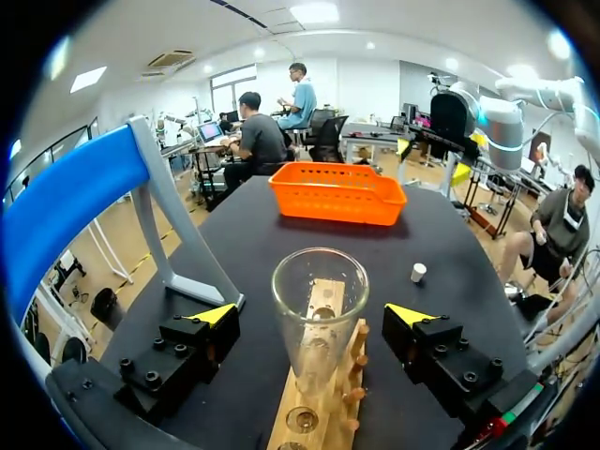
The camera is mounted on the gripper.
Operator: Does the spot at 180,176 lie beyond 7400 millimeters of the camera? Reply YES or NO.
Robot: NO.
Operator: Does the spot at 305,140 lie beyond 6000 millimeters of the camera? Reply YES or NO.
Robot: NO.
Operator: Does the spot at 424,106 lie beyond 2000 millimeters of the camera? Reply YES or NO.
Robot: YES.
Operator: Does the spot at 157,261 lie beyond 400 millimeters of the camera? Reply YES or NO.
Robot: NO.
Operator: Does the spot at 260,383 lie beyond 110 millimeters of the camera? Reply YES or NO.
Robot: YES.
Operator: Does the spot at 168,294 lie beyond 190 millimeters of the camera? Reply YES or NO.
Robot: YES.
